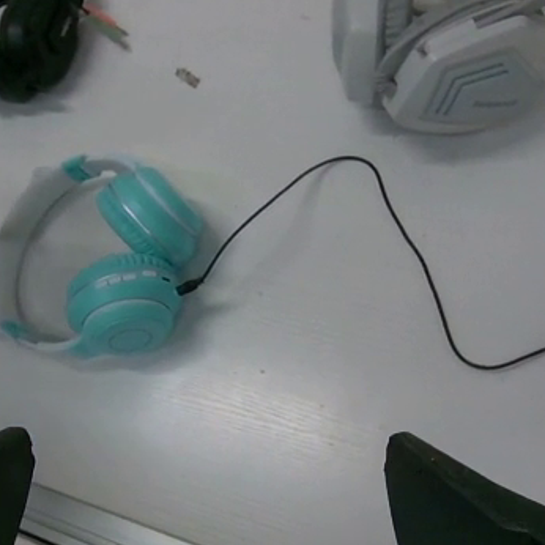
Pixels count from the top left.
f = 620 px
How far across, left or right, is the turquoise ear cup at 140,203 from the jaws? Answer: Left by 61 millimetres.
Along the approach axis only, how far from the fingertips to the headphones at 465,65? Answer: 308 millimetres.
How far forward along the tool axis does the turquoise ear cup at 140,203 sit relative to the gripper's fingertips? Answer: 300 millimetres.
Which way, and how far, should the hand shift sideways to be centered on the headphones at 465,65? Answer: Right by 150 millimetres.
